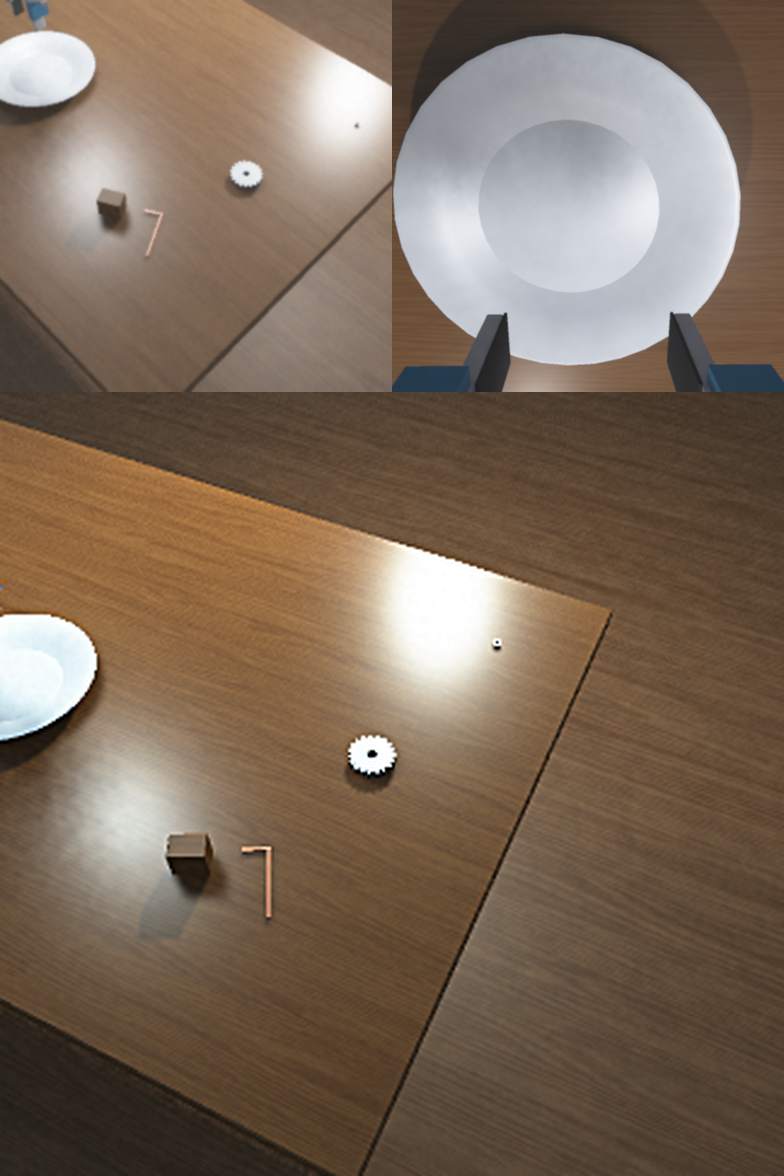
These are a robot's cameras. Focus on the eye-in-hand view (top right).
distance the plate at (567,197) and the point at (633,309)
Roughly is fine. 9 centimetres
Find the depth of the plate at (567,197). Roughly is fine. 22 centimetres
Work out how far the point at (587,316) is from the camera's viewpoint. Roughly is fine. 24 centimetres
